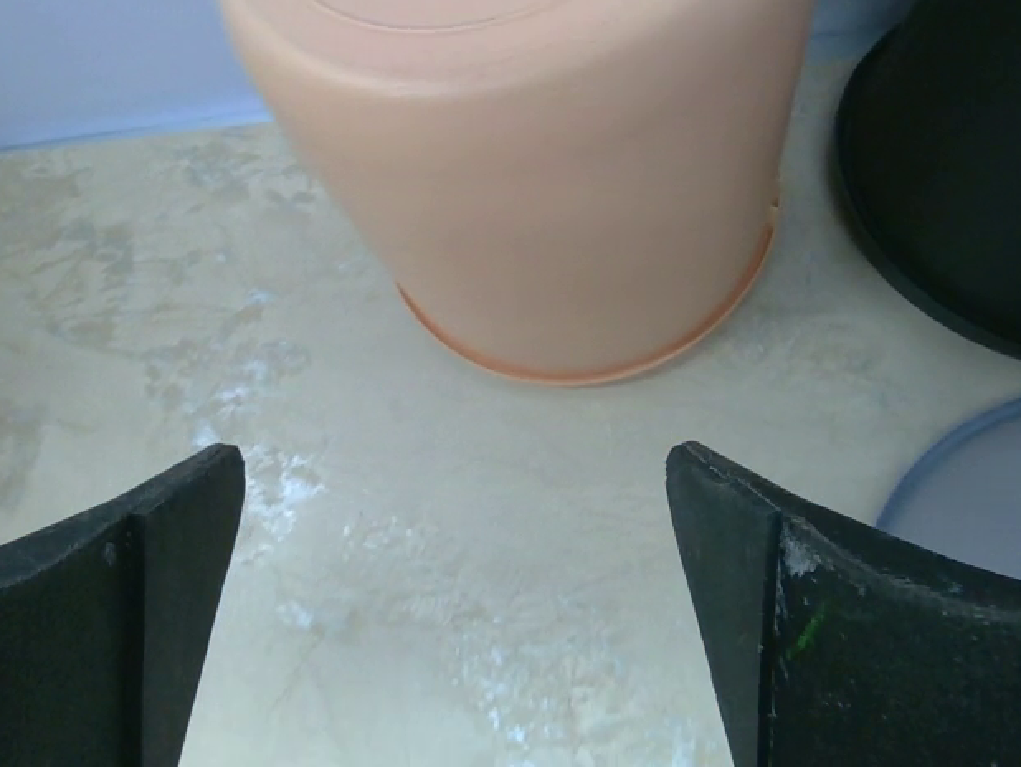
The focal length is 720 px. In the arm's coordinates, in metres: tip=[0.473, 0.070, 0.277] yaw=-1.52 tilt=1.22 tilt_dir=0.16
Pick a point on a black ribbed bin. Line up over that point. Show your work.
Black ribbed bin: at (995, 101)
Where the gripper would land: (591, 549)
Offset right in the image ≈ 0.183 m
Offset up in the image ≈ 0.161 m
Image right, in the arm's axes = (cos(yaw), sin(yaw)) = (cos(-1.52), sin(-1.52)) = (0.051, -0.999)
Image up, in the arm's axes = (-sin(yaw), cos(yaw)) = (0.999, 0.051)
Move = offset right × image right + offset up × image up = 0.183 × (0.051, -0.999) + 0.161 × (0.999, 0.051) = (0.170, -0.175) m
Goal = tip + move = (0.473, 0.070) + (0.170, -0.175) = (0.643, -0.105) m
Distance to move = √(0.170² + (-0.175)²) = 0.244 m
Lined up already (within 0.02 m)? 0.244 ≥ 0.02, so no
